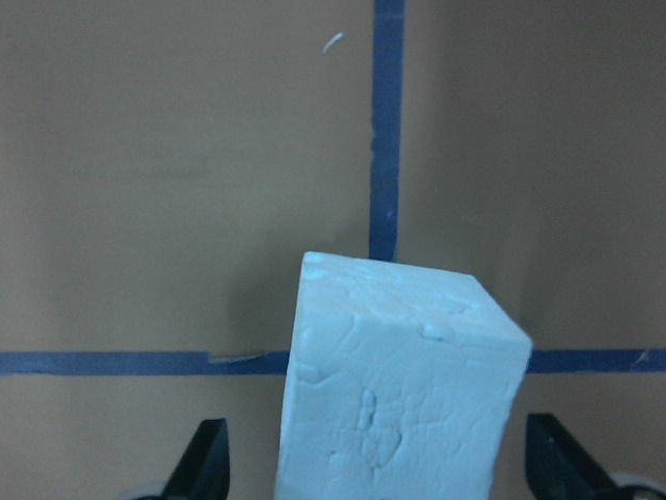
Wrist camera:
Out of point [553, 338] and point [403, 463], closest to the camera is point [403, 463].
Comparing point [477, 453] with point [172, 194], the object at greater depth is point [172, 194].
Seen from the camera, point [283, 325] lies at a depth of 18.3 centimetres.
